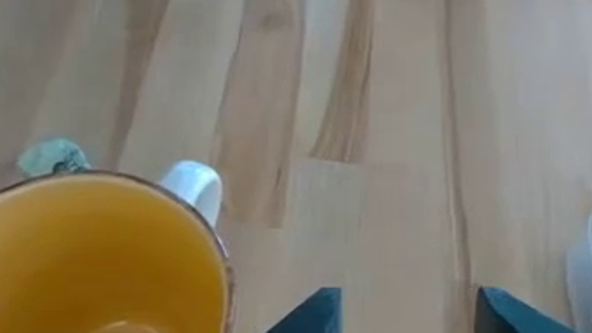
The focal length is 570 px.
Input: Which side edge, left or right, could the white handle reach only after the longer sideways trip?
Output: right
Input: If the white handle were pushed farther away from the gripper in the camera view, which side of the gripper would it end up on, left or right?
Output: left
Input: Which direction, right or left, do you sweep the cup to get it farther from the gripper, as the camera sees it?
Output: left
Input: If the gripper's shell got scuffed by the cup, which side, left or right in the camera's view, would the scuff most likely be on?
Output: left
